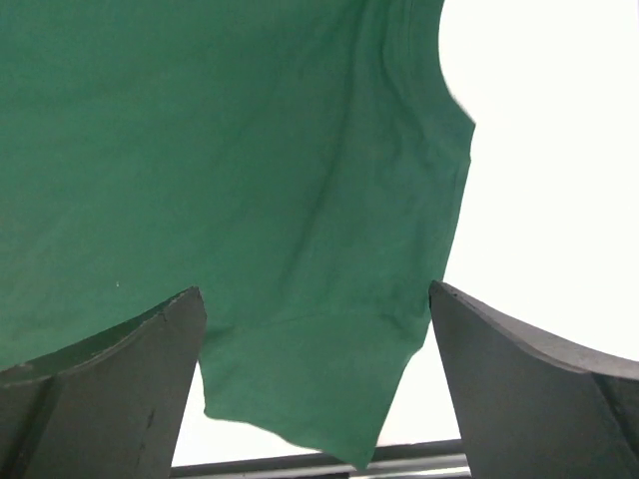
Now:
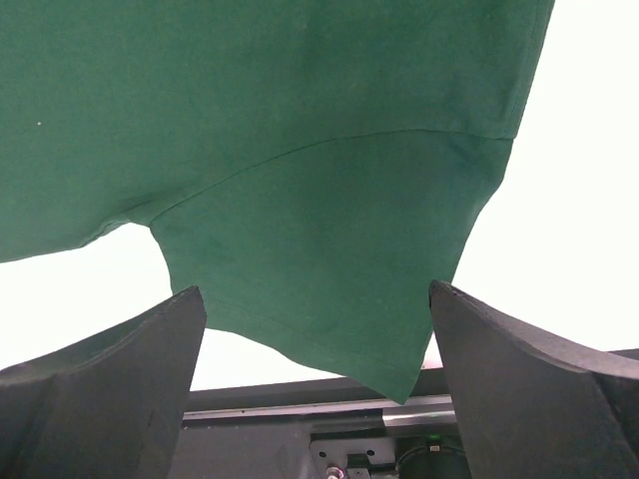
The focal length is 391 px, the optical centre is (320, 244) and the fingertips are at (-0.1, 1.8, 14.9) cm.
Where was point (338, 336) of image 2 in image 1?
[320, 425]
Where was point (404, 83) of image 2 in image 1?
[368, 288]
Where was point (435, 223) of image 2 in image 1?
[385, 361]
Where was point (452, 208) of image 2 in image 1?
[394, 355]
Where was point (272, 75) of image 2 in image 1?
[286, 275]
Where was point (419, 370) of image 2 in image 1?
[375, 448]
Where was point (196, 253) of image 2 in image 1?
[225, 371]
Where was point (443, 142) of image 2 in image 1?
[391, 321]
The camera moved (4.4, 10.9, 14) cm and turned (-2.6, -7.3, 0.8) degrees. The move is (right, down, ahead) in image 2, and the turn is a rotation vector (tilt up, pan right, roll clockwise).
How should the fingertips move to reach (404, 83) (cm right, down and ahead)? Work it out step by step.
Same point in image 1: (368, 288)
Lens distortion: small
With the camera's turn undone = (368, 288) rotated by (2.6, 7.3, -0.8) degrees = (420, 270)
Disparity in y = 270 − 83 = 187 px
Pixels from centre = 270 − 244 = 26 px
Depth = (focal length × move down − pixels from centre × move ahead) / disparity = (391 × 10.9 − 26 × 14) / 187 = (4261.9 − 364) / 187 = 3897.9 / 187 = 20.8 cm
Right of the camera = (x − centre x) × depth / focal length = (404 − 320) × 20.8 / 391 = 4.5 cm
Down from the camera = (y − centre y) × depth / focal length = (83 − 244) × 20.8 / 391 = -8.6 cm
Offset = (right, down, depth) − fingertips = (4.5, -8.6, 20.8) − (-0.1, 1.8, 14.9) = (4.6, -10.4, 5.9) cm
Between the fingers? no
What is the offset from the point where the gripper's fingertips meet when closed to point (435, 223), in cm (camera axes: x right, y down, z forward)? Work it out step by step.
Same point in image 1: (385, 361)
Lens distortion: small
With the camera's turn undone = (385, 361) rotated by (2.6, 7.3, -0.8) degrees = (438, 344)
Disparity in y = 344 − 223 = 121 px
Pixels from centre = 344 − 244 = 100 px
Depth = (focal length × move down − pixels from centre × move ahead) / disparity = (391 × 10.9 − 100 × 14) / 121 = (4261.9 − 1400) / 121 = 2861.9 / 121 = 23.7 cm
Right of the camera = (x − centre x) × depth / focal length = (435 − 320) × 23.7 / 391 = 7.0 cm
Down from the camera = (y − centre y) × depth / focal length = (223 − 244) × 23.7 / 391 = -1.3 cm
Offset = (right, down, depth) − fingertips = (7.0, -1.3, 23.7) − (-0.1, 1.8, 14.9) = (7.1, -3.1, 8.8) cm
Between the fingers? no
